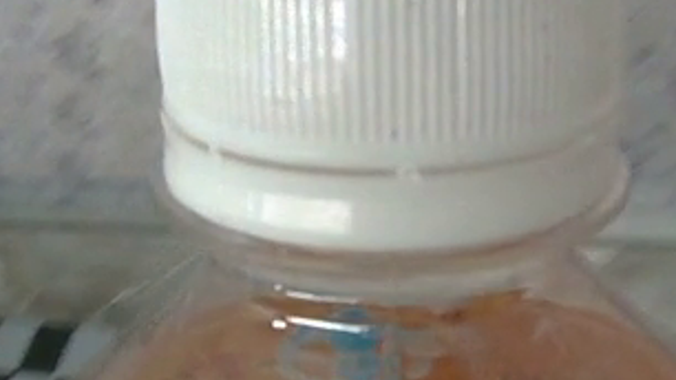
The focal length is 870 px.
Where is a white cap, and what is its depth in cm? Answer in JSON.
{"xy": [392, 69], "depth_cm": 7.1}
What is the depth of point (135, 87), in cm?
60.9
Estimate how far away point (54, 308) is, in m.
0.703
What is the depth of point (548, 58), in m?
0.074
